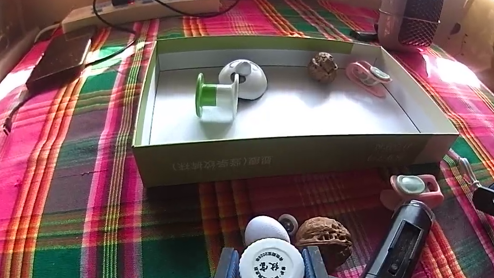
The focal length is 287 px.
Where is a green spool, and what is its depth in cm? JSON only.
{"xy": [210, 97], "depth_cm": 19.8}
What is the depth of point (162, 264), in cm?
14.1
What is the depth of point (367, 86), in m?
0.273
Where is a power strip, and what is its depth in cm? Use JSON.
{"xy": [144, 8], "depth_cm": 33.9}
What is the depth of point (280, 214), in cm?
17.0
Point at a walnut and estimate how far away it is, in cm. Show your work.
Location: (322, 67)
Opposite edges: (309, 60), (336, 74)
Apparent span = √((336 − 309)² + (74 − 60)²) = 30 px
True span ≈ 2.8 cm
Distance from the camera = focal length × true span ÷ apparent span = 287 × 2.8 ÷ 30 = 26.8 cm
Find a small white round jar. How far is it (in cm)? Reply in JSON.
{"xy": [271, 270], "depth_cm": 10.9}
